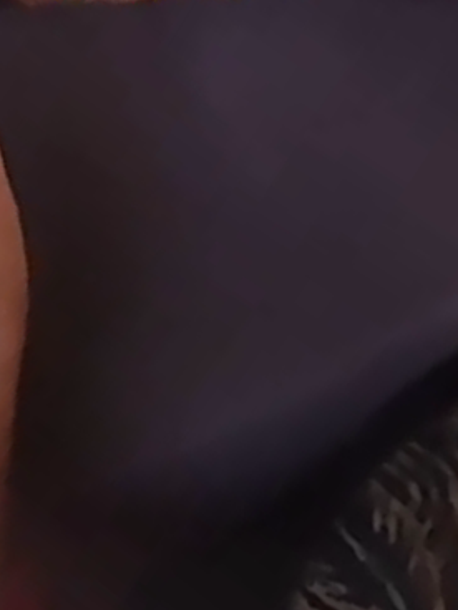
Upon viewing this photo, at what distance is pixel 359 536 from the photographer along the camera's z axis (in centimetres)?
33.6

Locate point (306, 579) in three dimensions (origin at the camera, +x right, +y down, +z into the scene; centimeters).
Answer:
(2.3, 8.3, 34.0)

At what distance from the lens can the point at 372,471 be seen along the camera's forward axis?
0.352m

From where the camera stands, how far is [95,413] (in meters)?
0.296

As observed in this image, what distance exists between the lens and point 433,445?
1.124ft

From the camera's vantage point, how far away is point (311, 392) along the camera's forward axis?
30.9cm

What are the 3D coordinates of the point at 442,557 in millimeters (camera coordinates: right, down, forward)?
(58, 68, 308)

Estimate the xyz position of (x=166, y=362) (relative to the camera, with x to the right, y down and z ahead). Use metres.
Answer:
(-0.018, 0.016, 0.304)

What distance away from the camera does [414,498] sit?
0.332 metres

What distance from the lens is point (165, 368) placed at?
30.3cm

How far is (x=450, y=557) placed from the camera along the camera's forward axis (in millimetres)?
306

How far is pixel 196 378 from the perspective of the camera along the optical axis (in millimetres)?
305
